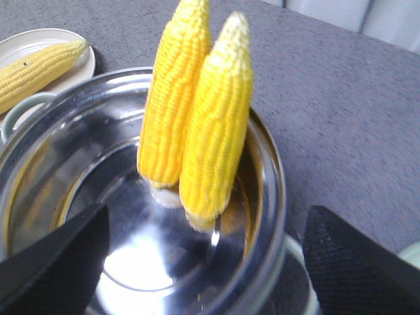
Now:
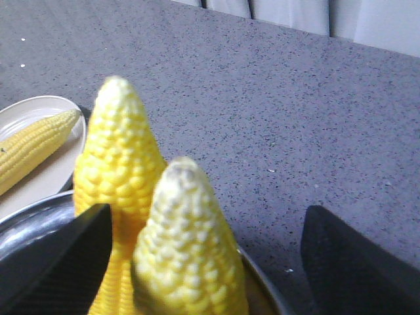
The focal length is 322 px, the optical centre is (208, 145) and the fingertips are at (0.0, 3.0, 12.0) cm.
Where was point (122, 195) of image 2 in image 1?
[195, 43]
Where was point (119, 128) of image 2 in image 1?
[199, 6]
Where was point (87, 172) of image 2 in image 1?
[178, 29]
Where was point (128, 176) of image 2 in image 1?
[199, 34]
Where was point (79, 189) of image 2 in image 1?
[170, 40]
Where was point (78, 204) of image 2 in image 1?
[166, 50]
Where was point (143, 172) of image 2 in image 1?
[205, 33]
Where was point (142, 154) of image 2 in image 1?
[205, 24]
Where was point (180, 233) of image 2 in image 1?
[237, 41]
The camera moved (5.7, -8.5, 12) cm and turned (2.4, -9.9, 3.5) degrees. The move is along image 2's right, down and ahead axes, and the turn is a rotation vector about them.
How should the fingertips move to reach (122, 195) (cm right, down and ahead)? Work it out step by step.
Same point in image 1: (195, 43)
Lens distortion: small
Corrected for the turn = (195, 43) rotated by (-2.4, 9.9, -3.5) degrees = (245, 56)
Disparity in y = 56 - 195 = -139 px
Pixels from centre = 56 - 145 = -89 px
Depth = (focal length * move down - pixels from centre * move ahead) / disparity = (322 * (-8.5) - (-89) * 12) / (-139) = (-2737 - (-1068)) / (-139) = -1669 / (-139) = 12.0 cm
Right of the camera = (x - centre x) * depth / focal length = (122 - 208) * 12.0 / 322 = -3.2 cm
Down from the camera = (y - centre y) * depth / focal length = (195 - 145) * 12.0 / 322 = 1.9 cm
From the fingertips = (right, down, depth) - fingertips = (-3.2, 1.9, 12.0) - (0.0, 3.0, 12.0) = (-3.2, -1.1, 0.0) cm
Is that point where the fingertips would close? maybe
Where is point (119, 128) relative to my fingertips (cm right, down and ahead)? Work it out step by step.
Same point in image 1: (199, 6)
Lens distortion: small
Corrected for the turn = (199, 6) rotated by (-2.4, 9.9, -3.5) degrees = (247, 20)
Disparity in x = 247 - 119 = 128 px
Pixels from centre = 247 - 208 = 39 px
Depth = (focal length * move right - pixels from centre * move ahead) / disparity = (322 * 5.7 - 39 * 12) / 128 = (1835.4 - 468) / 128 = 1367.4 / 128 = 10.7 cm
Right of the camera = (x - centre x) * depth / focal length = (119 - 208) * 10.7 / 322 = -3.0 cm
Down from the camera = (y - centre y) * depth / focal length = (128 - 145) * 10.7 / 322 = -0.6 cm
From the fingertips = (right, down, depth) - fingertips = (-3.0, -0.6, 10.7) - (0.0, 3.0, 12.0) = (-3.0, -3.6, -1.3) cm
Is that point where the fingertips would close? no
